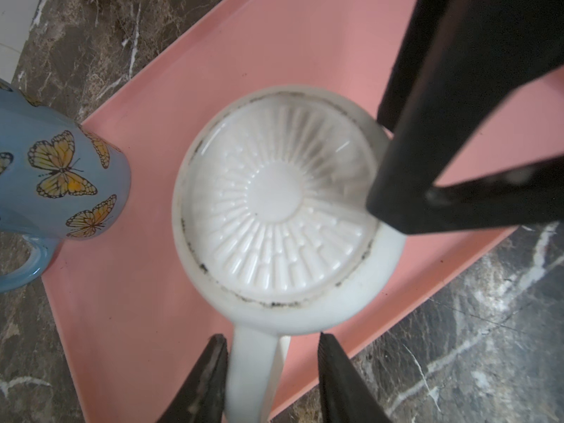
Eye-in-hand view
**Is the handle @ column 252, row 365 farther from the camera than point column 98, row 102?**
No

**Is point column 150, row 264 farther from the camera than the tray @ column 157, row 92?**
No

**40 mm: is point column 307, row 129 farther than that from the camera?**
Yes

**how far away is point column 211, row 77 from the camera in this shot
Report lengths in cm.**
20.9 cm

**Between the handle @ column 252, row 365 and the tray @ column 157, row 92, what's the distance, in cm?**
23.0 cm

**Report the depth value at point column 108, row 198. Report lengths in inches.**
7.2 in

